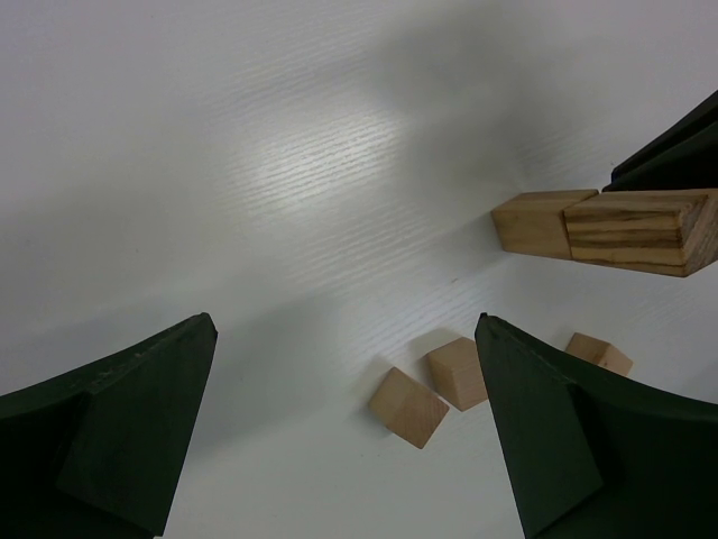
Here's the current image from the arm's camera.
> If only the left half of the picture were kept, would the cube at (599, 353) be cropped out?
yes
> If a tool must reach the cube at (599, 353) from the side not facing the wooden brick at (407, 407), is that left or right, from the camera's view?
right
